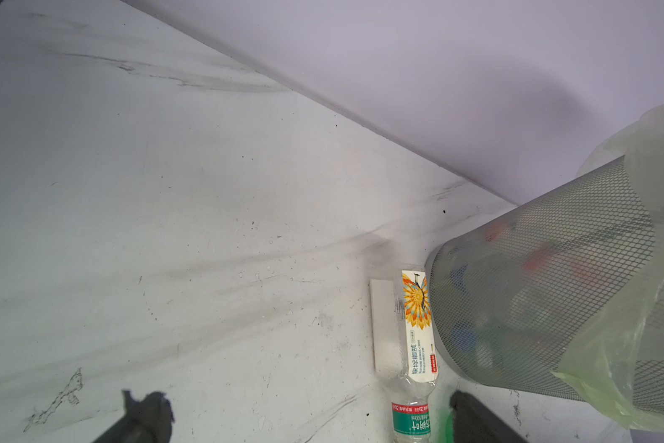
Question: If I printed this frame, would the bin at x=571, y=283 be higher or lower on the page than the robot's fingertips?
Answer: The bin at x=571, y=283 is higher in the frame.

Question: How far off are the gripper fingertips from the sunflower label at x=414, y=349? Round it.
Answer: 25cm from the fingertips.

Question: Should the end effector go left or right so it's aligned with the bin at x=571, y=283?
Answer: Right, as far as I can tell.

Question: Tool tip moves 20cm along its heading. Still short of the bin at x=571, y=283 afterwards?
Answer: No

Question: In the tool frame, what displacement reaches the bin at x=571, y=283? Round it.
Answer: It's 23cm right, 5cm down and 15cm forward.

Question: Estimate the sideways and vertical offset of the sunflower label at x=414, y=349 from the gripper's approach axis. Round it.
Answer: Go 11cm right and 15cm down.

